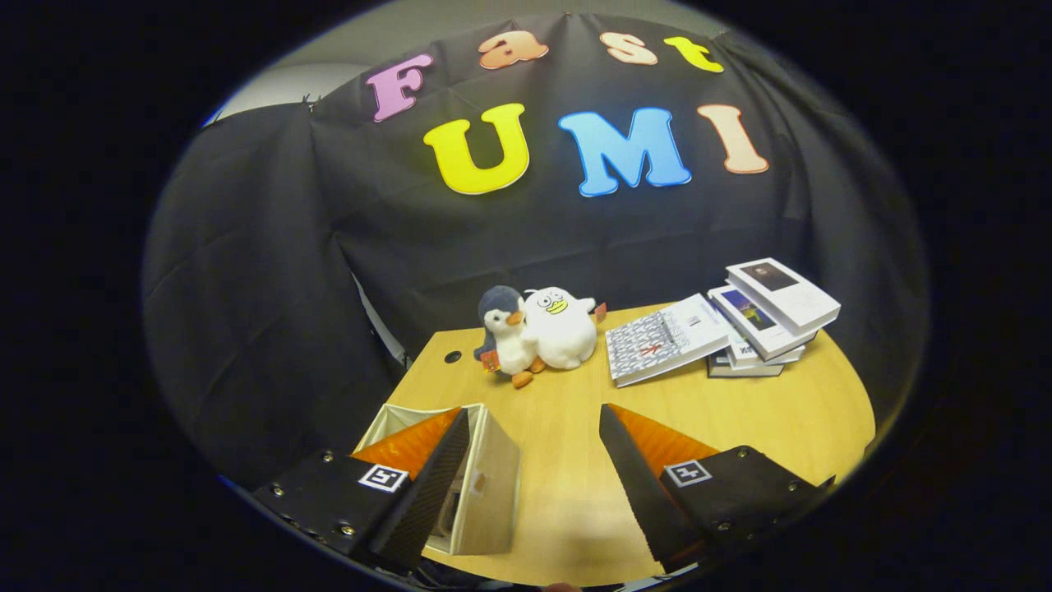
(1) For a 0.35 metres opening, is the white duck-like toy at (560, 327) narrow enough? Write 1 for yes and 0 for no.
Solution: 1
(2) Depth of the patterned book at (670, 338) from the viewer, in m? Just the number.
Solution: 0.494
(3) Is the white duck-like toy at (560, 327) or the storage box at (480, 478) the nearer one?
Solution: storage box
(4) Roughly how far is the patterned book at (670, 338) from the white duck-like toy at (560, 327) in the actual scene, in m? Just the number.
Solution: 0.229
